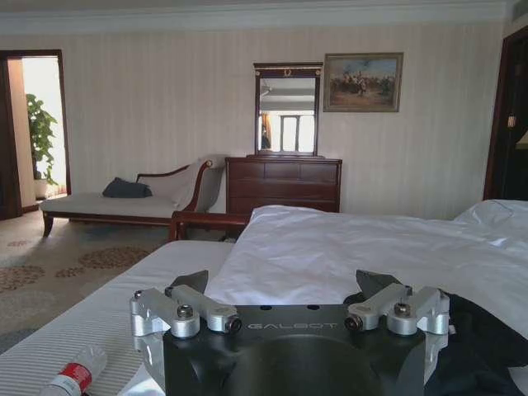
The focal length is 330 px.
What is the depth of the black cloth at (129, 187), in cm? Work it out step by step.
Actual size ≈ 45.3 cm
Opposite edges: (106, 187), (148, 187)
Size in the image = 148 - 106 = 42 px
Distance from the camera = focal length × actual size / size in the image = 330 × 45.3 / 42 = 355.9 cm
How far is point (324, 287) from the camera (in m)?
0.766
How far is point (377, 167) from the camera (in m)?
3.557
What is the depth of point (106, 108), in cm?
385.4
